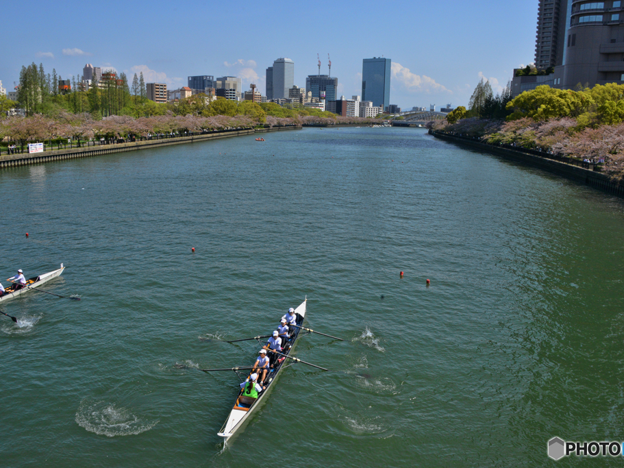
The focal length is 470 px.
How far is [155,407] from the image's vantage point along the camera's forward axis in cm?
1650

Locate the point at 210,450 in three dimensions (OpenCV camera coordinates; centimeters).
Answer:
(-314, 670, 1466)

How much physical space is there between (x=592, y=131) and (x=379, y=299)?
5633 cm

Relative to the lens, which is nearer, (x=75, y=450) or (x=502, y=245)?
(x=75, y=450)

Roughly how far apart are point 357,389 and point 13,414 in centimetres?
1201

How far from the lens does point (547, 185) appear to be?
60203 millimetres

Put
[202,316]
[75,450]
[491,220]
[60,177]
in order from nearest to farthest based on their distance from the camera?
[75,450] < [202,316] < [491,220] < [60,177]

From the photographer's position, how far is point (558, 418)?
16142 mm

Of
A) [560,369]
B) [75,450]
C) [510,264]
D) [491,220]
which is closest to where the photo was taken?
[75,450]

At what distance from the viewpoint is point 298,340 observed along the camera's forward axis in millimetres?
21179

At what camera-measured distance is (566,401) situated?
1698 centimetres

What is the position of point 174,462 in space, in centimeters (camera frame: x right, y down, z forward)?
(-413, 684, 1422)

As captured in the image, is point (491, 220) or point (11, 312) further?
point (491, 220)

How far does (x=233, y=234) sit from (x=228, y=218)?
511 centimetres

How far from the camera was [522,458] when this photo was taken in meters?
14.5

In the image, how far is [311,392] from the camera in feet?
57.4

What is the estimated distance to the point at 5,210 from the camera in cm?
4130

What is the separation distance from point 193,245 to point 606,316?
2500 centimetres

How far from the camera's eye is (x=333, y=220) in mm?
40826

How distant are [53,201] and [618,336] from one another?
151ft

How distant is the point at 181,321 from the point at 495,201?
1510 inches

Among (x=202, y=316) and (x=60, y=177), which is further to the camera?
(x=60, y=177)

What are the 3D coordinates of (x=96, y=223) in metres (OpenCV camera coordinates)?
(-17.32, -0.88, 38.13)
